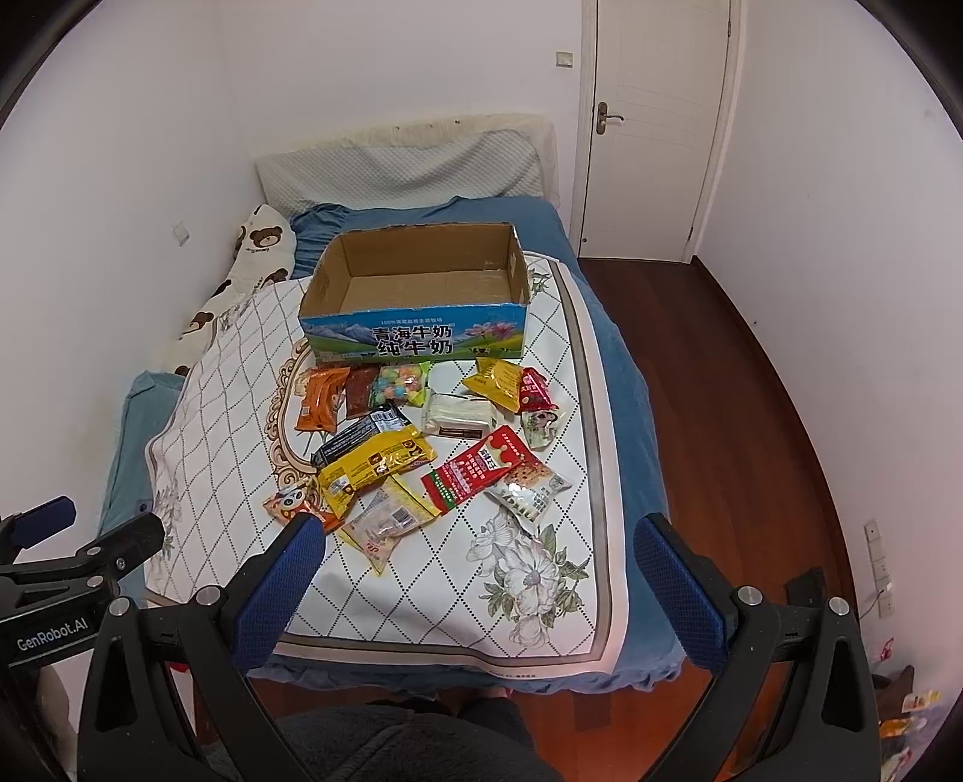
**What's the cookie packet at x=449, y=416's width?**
4.5 centimetres.

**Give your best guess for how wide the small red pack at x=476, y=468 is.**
4.4 centimetres.

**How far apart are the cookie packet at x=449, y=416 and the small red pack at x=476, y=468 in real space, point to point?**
6.5 centimetres.

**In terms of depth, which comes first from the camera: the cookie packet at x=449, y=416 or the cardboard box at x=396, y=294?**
The cookie packet.

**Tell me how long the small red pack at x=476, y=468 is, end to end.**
11.1 centimetres.

